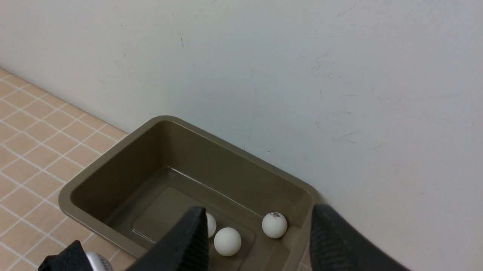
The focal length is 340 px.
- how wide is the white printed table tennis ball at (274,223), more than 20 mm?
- yes
